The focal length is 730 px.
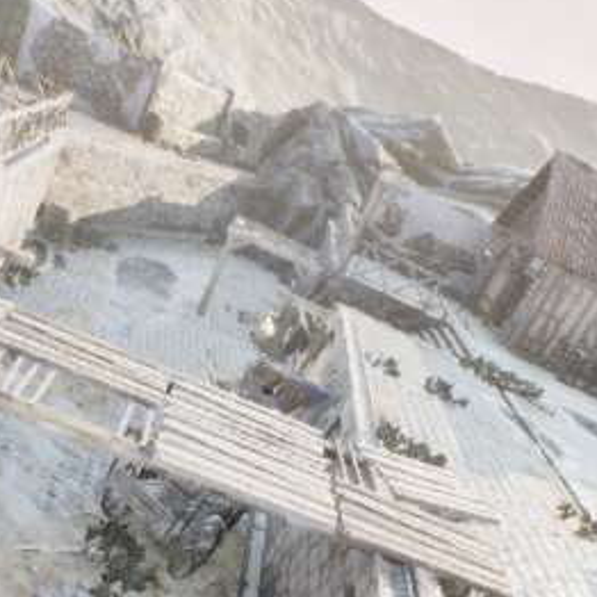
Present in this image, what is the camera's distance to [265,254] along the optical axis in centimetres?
3658

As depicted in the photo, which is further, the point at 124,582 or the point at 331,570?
the point at 124,582

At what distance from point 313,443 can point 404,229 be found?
22315 mm

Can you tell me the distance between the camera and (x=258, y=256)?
36630mm

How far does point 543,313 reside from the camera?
24220mm

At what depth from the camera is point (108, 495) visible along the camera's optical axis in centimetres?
1115

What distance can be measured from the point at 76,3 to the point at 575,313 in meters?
28.5

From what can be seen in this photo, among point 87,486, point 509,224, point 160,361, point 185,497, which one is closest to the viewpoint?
point 185,497

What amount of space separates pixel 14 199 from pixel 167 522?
12.0 meters

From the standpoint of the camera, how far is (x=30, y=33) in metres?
31.6

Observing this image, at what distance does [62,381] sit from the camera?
15439 millimetres

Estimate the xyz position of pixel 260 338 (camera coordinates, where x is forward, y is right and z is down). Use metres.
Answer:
(25.08, -1.36, 1.49)

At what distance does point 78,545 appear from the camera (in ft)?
34.4

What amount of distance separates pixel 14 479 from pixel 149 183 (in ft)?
65.7

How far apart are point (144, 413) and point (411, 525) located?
9.08 m

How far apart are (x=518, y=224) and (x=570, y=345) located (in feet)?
21.4

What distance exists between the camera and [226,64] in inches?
1947

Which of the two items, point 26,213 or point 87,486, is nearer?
point 87,486

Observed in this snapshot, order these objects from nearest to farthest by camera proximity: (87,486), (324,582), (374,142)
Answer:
(324,582) < (87,486) < (374,142)

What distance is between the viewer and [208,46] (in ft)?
163

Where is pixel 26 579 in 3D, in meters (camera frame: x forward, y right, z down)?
(9.34, -3.78, 3.89)

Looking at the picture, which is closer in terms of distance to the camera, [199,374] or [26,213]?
[199,374]

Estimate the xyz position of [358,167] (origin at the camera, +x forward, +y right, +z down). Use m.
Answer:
(39.26, 2.89, -6.34)
